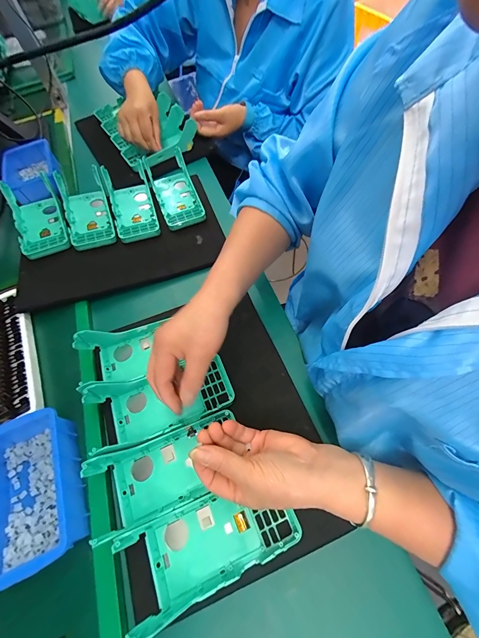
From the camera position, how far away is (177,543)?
300 millimetres

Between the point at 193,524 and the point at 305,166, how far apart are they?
40.0 centimetres

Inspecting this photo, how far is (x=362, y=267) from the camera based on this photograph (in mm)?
243

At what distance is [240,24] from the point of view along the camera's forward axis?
0.618m

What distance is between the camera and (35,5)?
43.02 inches

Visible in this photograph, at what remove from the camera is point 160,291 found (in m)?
0.493

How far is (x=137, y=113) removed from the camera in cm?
55.9

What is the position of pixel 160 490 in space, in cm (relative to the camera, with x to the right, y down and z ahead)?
(-9.2, 19.8, 32.6)

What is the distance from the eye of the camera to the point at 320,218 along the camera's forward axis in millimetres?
268

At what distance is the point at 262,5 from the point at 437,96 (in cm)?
62.7

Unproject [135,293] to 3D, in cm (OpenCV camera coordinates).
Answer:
(-17.8, -4.4, 48.7)

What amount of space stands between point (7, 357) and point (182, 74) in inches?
51.80

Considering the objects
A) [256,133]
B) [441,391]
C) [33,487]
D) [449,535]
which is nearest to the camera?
[441,391]

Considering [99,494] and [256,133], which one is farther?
[256,133]

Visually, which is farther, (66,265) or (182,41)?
(182,41)

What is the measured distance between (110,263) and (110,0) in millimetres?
1361

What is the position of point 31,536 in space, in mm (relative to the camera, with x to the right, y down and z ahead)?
(-222, 233, 302)

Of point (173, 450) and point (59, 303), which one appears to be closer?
point (173, 450)

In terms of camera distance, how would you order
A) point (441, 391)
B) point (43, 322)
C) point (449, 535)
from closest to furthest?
1. point (441, 391)
2. point (449, 535)
3. point (43, 322)

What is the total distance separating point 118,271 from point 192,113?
0.401m

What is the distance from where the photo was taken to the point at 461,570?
0.213 metres

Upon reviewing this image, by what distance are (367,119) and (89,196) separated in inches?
20.98

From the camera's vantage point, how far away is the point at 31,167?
2.047 ft
